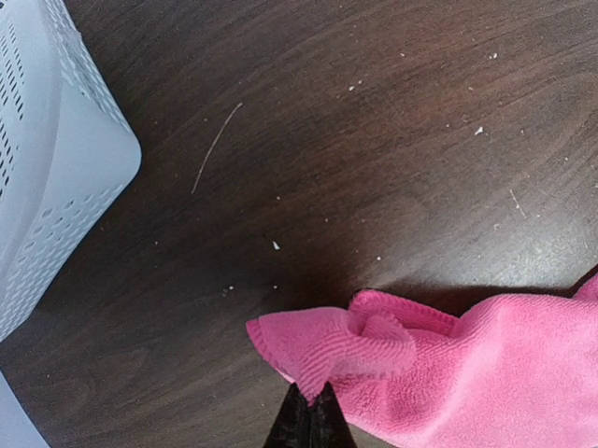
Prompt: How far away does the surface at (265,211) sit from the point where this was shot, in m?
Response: 0.157m

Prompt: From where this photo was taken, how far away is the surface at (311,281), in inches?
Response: 6.2in

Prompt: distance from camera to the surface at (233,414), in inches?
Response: 6.8in

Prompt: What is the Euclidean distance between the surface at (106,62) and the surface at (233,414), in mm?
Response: 247mm

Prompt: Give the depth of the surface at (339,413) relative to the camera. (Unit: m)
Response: 0.072m

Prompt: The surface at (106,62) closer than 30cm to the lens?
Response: yes

